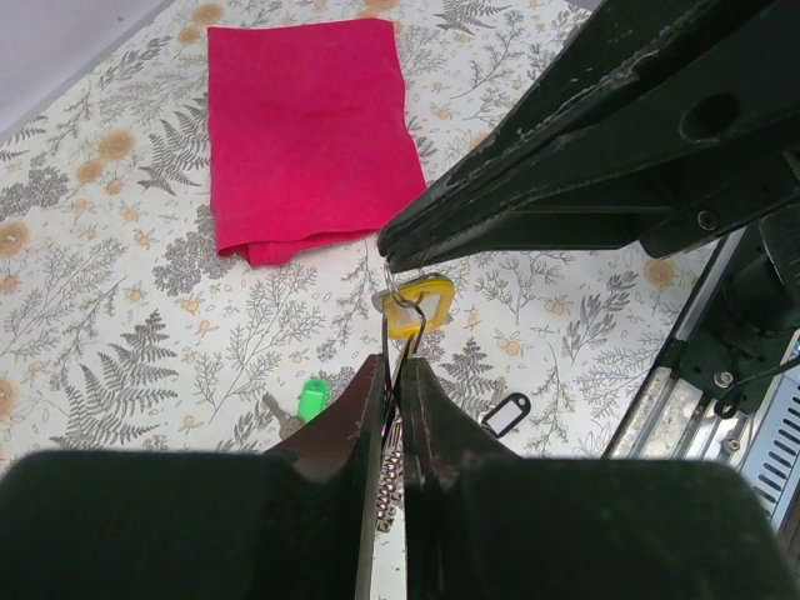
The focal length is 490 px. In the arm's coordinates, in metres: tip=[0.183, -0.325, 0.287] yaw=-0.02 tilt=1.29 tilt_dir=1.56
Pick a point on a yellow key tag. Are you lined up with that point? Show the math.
Yellow key tag: pixel (431, 293)
Going straight down, the gripper lands at: (403, 461)
Error right in the picture ≈ 0.013 m
Error up in the picture ≈ 0.022 m
Picture right, in the arm's axes = (cos(yaw), sin(yaw)) = (cos(-0.02), sin(-0.02)) = (1.000, -0.020)
Picture up, in the arm's axes = (-sin(yaw), cos(yaw)) = (0.020, 1.000)
Move = error right × picture right + error up × picture up = 0.013 × (1.000, -0.020) + 0.022 × (0.020, 1.000) = (0.013, 0.022) m
Goal = tip + move = (0.183, -0.325) + (0.013, 0.022) = (0.196, -0.303) m
Length of the move = √(0.013² + 0.022²) = 0.026 m
Lined up (within 0.02 m)? 0.026 ≥ 0.02, so no
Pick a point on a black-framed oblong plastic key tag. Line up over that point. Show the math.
Black-framed oblong plastic key tag: pixel (504, 418)
Going straight down, the gripper lands at: (403, 461)
Error right in the picture ≈ 0.084 m
Error up in the picture ≈ 0.035 m
Picture right, in the arm's axes = (cos(yaw), sin(yaw)) = (cos(-0.02), sin(-0.02)) = (1.000, -0.020)
Picture up, in the arm's axes = (-sin(yaw), cos(yaw)) = (0.020, 1.000)
Move = error right × picture right + error up × picture up = 0.084 × (1.000, -0.020) + 0.035 × (0.020, 1.000) = (0.085, 0.033) m
Goal = tip + move = (0.183, -0.325) + (0.085, 0.033) = (0.268, -0.292) m
Length of the move = √(0.085² + 0.033²) = 0.091 m
Lined up before the move (within 0.02 m)? 0.091 ≥ 0.02, so no
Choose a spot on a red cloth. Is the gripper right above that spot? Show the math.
Red cloth: pixel (315, 163)
Going straight down, the gripper lands at: (403, 461)
Error right in the picture ≈ -0.089 m
Error up in the picture ≈ 0.284 m
Picture right, in the arm's axes = (cos(yaw), sin(yaw)) = (cos(-0.02), sin(-0.02)) = (1.000, -0.020)
Picture up, in the arm's axes = (-sin(yaw), cos(yaw)) = (0.020, 1.000)
Move = error right × picture right + error up × picture up = -0.089 × (1.000, -0.020) + 0.284 × (0.020, 1.000) = (-0.083, 0.286) m
Goal = tip + move = (0.183, -0.325) + (-0.083, 0.286) = (0.100, -0.039) m
Length of the move = √((-0.083)² + 0.286²) = 0.298 m
Lined up (within 0.02 m)? 0.298 ≥ 0.02, so no
